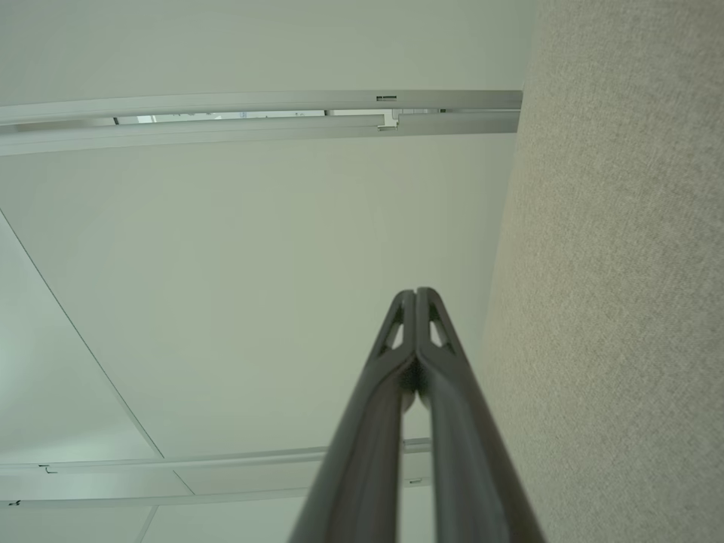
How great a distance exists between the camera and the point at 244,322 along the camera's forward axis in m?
0.68

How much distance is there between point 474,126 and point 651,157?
0.39m

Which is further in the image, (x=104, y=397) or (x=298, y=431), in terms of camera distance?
(x=298, y=431)

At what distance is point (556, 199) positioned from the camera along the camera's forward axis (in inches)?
10.06

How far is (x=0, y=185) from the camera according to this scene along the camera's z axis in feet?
2.03

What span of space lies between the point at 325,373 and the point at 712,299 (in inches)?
28.45

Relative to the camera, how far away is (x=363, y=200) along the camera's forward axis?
61.3cm

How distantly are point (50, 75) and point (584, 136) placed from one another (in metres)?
0.71

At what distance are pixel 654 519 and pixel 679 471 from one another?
0.04 metres

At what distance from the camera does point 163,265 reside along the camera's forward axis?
25.20 inches

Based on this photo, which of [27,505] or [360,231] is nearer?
[360,231]

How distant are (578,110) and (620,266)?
0.11 meters

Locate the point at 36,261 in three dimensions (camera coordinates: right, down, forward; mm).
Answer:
(-563, -18, 684)

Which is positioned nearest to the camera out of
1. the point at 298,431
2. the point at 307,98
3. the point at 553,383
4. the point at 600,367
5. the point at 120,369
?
the point at 600,367

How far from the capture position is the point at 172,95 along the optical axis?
1.853 feet

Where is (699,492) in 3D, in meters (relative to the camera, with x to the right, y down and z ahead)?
(0.138, 0.091, 0.132)

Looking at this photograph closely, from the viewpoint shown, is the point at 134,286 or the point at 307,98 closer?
the point at 307,98

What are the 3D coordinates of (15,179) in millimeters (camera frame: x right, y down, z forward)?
(-548, -147, 621)

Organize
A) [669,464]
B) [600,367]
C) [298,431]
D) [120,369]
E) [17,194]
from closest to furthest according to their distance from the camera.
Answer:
[669,464], [600,367], [17,194], [120,369], [298,431]

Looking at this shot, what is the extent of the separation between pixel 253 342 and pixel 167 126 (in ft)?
1.25

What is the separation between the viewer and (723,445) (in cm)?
12.1

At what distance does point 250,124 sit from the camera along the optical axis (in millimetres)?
528

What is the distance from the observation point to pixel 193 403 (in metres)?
0.80
